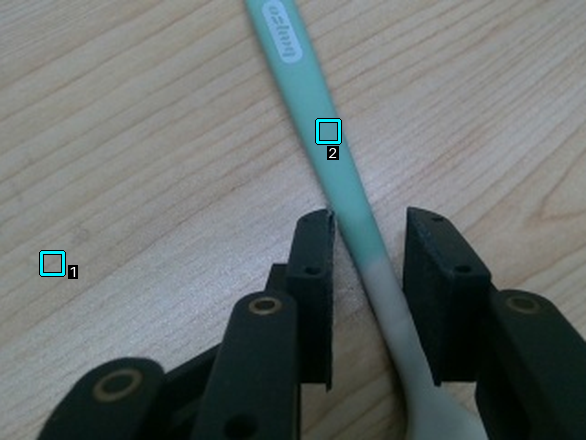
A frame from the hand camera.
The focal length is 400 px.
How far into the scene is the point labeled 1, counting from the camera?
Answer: roughly 0.123 meters
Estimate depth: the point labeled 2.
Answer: roughly 0.115 meters
